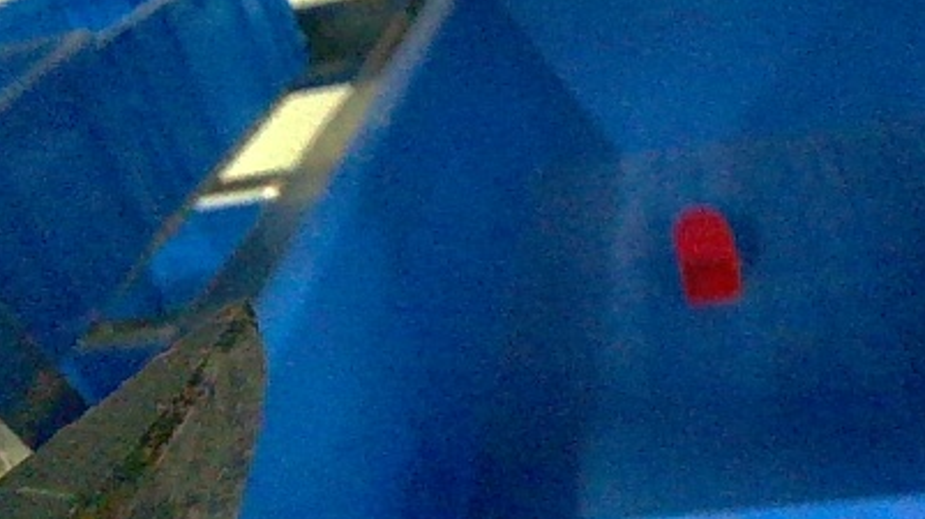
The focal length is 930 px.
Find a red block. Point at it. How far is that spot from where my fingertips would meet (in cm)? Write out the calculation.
Where the fingertips would meet: at (647, 336), depth ≈ 10.1 cm
Red block: at (709, 254), depth ≈ 52.2 cm
Forward = object depth − fingertip depth = 52.2 − 10.1 = 42.1 cm
Right of the fingertips ≈ 7.2 cm
Down from the fingertips ≈ 4.9 cm
Straight-line distance = √(forward² + right² + down²) = √(42.1² + 7.2² + 4.9²) = 43.0 cm
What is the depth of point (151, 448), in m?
0.075
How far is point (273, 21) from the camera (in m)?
1.044
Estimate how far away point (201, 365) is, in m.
0.085
